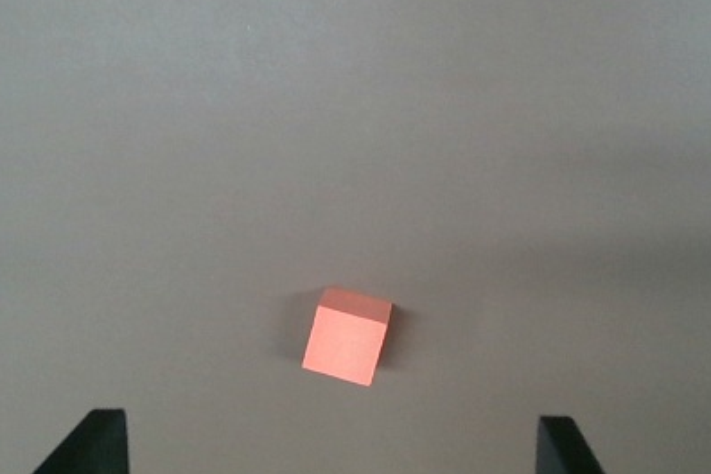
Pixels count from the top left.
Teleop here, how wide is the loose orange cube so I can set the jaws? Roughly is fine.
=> 65 millimetres
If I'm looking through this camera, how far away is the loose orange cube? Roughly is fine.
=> 599 millimetres
